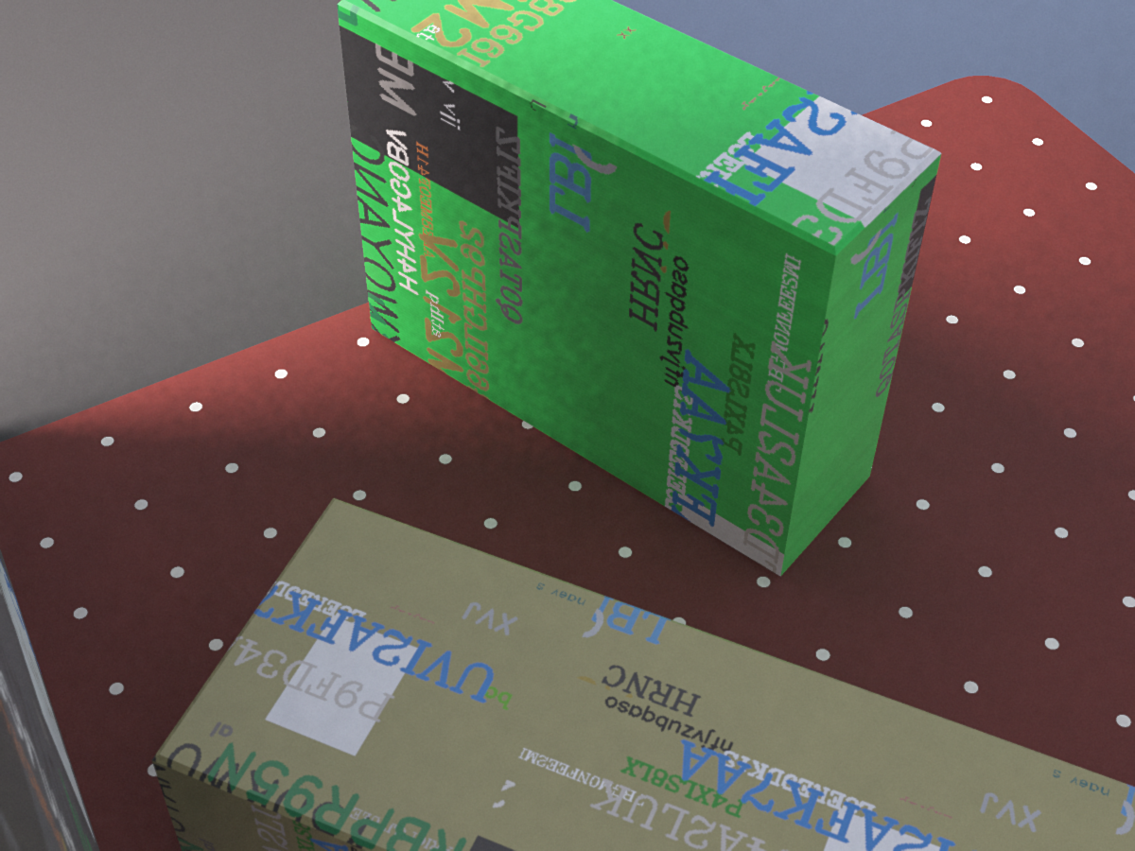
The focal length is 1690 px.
Operator: Is the point at (1082, 395) less than 70 centimetres out from the lens? (Y/N)
Robot: Y
Operator: Now determine: the point at (393, 70) or the point at (411, 337), which is farther from the camera?
Robot: point at (411, 337)
Operator: How long would a straight line from the box near (638, 249) to the point at (393, 70) be in centimeters? No need to be exact.
Robot: 5
Operator: Please determine whether the point at (138, 39) is closer to the camera than the box near (638, 249). (Y/N)
Robot: N
Operator: Need depth of the point at (862, 143) from the camera. Use centimeters. No need to be exact.
Robot: 25
Operator: What depth does the camera see the point at (891, 83) at in centimeters? No need to be exact.
Robot: 69
